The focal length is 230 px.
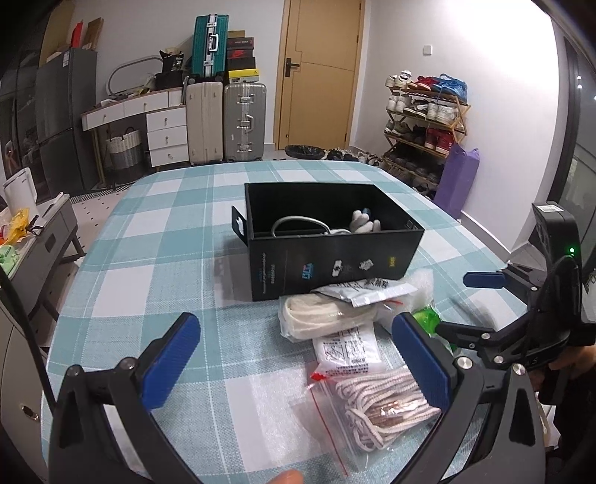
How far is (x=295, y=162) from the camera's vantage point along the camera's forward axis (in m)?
0.586

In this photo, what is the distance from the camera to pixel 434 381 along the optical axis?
0.062 meters

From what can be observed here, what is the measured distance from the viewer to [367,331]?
16.8cm

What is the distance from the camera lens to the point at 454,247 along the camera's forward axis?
325 mm

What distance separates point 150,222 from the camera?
0.306m

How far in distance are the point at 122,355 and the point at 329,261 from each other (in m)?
0.207

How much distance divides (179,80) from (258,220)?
1.854m

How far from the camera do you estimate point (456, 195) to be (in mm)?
1190

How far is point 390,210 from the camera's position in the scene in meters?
0.260

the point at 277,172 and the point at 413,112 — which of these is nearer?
the point at 277,172

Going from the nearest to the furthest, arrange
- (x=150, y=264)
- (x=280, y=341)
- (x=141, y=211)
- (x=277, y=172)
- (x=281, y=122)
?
(x=280, y=341)
(x=150, y=264)
(x=141, y=211)
(x=277, y=172)
(x=281, y=122)

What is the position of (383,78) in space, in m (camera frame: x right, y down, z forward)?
(0.882, -1.711, 1.724)

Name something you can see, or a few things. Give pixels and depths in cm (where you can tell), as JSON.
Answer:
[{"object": "table", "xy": [157, 231], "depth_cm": 29.0}, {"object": "bagged strap", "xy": [317, 317], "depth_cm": 15.9}, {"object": "white cable", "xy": [300, 217]}, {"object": "white glove", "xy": [363, 220], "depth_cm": 28.1}, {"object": "bagged rope", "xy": [380, 406]}]

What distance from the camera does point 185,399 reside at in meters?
0.126

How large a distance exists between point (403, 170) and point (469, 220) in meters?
0.667

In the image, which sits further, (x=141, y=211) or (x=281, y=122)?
(x=281, y=122)

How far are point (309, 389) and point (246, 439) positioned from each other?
61mm

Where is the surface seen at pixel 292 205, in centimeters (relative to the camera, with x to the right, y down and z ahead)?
(-0.6, -5.3, 28.4)
